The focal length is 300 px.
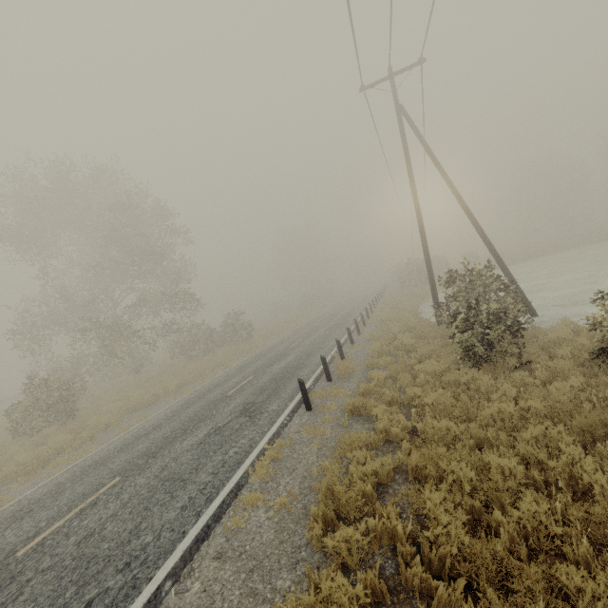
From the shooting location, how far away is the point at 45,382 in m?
16.4

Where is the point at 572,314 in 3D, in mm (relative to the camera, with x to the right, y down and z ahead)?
(10842, 441, 12281)

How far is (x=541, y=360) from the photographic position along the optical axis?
25.6 ft

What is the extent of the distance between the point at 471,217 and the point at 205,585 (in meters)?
14.9

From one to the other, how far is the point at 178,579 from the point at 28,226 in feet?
84.5

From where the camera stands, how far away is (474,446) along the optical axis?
19.0 feet

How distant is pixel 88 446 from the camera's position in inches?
480

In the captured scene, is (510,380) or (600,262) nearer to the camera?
(510,380)

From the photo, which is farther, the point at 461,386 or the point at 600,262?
the point at 600,262

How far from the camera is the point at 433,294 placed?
14.5 meters

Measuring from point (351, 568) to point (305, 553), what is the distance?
770mm

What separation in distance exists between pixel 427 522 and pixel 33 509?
927 cm

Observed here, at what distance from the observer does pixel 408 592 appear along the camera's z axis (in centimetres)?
355

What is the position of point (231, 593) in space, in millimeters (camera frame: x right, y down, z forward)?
(-981, 3907, 4105)

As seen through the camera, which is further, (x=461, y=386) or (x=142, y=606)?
(x=461, y=386)

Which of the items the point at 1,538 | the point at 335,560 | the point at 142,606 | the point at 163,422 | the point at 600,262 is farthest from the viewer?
the point at 600,262

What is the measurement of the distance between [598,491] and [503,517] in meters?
1.33

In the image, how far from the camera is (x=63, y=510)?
7.02 m

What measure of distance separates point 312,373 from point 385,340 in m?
4.04

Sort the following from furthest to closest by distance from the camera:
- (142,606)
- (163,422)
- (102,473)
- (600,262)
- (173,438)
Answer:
1. (600,262)
2. (163,422)
3. (173,438)
4. (102,473)
5. (142,606)

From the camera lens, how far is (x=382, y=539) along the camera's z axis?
4188 mm
